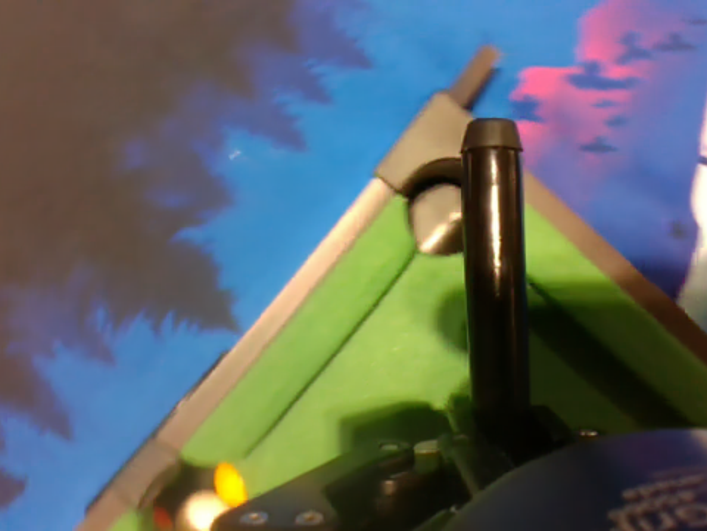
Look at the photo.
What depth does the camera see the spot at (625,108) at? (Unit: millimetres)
306 mm
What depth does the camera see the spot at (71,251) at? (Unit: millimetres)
303 mm
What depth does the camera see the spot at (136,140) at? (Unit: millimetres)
302 mm
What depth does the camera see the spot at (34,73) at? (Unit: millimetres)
299 mm
